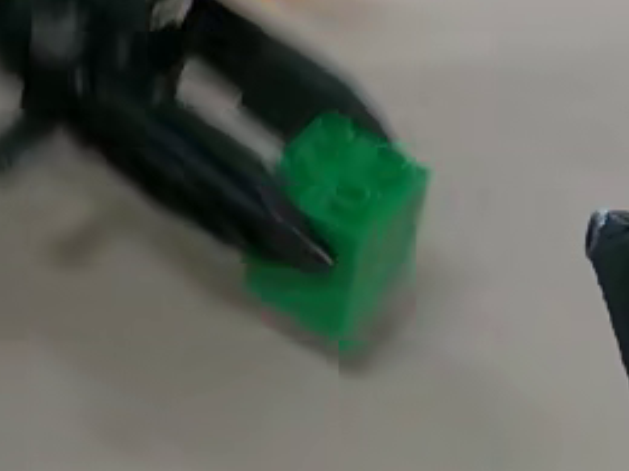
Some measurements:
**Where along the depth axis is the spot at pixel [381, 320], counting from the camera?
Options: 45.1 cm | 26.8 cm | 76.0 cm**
26.8 cm

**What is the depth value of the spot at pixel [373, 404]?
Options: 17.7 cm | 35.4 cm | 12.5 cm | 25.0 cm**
25.0 cm

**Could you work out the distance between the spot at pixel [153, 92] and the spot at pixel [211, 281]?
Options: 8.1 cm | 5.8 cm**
5.8 cm

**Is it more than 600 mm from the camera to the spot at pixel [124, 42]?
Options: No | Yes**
No

